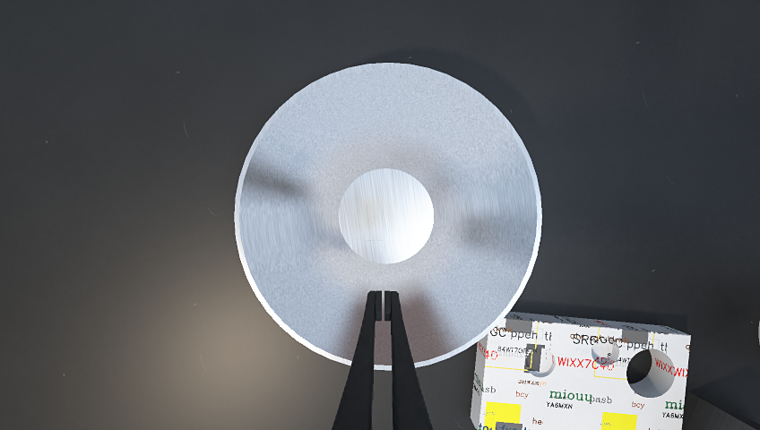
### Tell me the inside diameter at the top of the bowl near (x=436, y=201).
7.4 inches.

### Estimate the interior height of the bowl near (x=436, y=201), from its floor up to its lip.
2.2 inches.

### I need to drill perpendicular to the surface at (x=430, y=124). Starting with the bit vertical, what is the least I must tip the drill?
44 deg.

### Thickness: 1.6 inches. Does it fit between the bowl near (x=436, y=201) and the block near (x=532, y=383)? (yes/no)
No.

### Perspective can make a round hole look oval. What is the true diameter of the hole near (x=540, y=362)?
0.8 inches.

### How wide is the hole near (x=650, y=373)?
1.4 inches.

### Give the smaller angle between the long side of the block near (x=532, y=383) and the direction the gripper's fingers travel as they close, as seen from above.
5 deg.

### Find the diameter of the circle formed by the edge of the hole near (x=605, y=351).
0.8 inches.

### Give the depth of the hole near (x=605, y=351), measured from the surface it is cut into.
0.3 inches.

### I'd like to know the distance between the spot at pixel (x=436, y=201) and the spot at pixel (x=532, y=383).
5.8 inches.

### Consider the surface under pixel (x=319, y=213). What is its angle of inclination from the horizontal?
44 deg.

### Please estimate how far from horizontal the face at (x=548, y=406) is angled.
0 deg.

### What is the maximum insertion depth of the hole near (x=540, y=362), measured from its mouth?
0.2 inches.

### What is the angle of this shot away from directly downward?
1 deg.

